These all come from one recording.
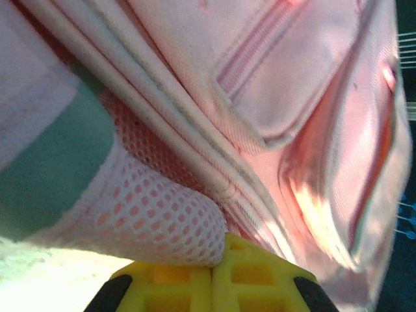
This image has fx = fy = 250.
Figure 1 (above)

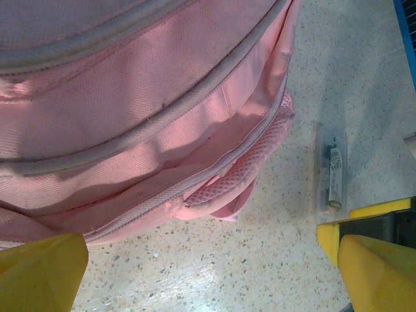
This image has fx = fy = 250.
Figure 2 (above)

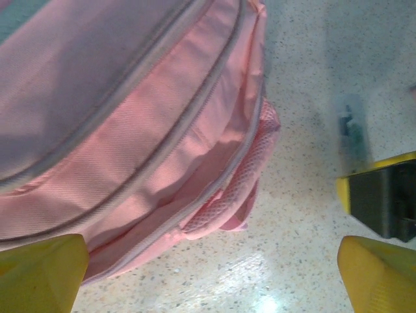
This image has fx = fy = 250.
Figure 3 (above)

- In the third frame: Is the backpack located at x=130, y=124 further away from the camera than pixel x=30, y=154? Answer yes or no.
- yes
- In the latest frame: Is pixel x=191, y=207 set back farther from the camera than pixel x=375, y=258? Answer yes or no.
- yes
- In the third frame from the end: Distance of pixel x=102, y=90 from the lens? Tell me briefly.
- 2.5 in or so.
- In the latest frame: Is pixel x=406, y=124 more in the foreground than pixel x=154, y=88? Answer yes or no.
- no
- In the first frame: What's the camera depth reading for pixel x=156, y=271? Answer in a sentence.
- It's 2.6 in away.
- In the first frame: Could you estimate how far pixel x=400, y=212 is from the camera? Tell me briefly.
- Roughly 25.9 in from the viewpoint.
